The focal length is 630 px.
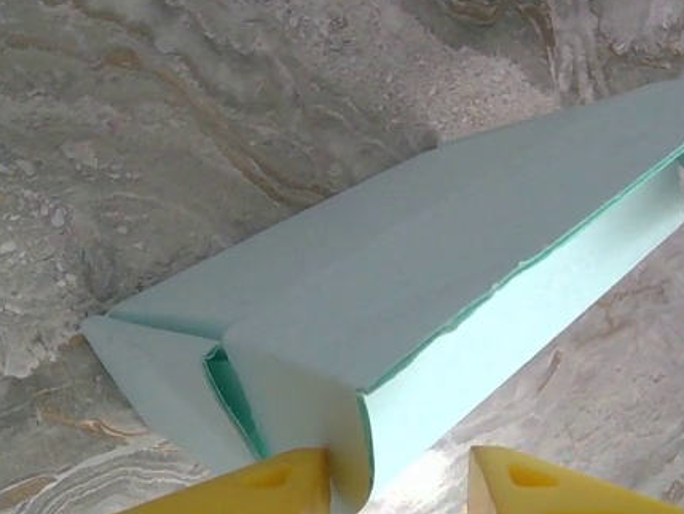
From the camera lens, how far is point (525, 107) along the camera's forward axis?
298mm

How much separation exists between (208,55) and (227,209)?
0.054 m

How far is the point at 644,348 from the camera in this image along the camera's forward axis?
335 millimetres

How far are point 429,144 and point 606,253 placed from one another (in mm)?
123

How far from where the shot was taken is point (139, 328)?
0.154 metres

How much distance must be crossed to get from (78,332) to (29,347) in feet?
0.044

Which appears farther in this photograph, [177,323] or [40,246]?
[40,246]

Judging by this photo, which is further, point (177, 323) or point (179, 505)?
point (177, 323)

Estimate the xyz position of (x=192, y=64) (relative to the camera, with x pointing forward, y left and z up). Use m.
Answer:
(0.216, 0.051, 0.065)

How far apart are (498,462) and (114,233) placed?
154 millimetres

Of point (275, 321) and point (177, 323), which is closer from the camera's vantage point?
point (275, 321)

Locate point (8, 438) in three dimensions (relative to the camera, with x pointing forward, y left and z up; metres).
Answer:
(0.182, 0.093, -0.051)

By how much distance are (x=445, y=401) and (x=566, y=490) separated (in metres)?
0.060

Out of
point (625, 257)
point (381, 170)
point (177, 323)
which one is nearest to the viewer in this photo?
point (177, 323)

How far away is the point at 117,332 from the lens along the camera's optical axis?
0.169m

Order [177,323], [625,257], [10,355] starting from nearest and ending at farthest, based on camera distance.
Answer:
[177,323], [625,257], [10,355]

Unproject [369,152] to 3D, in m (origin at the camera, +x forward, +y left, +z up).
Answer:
(0.250, -0.011, 0.042)

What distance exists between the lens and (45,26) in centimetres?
19.4

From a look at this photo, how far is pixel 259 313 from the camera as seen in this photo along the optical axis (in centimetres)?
12.1

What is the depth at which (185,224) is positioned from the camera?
0.212 metres

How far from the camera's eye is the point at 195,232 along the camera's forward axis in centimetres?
21.3

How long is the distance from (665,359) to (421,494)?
7.14 inches

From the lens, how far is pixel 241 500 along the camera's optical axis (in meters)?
0.074
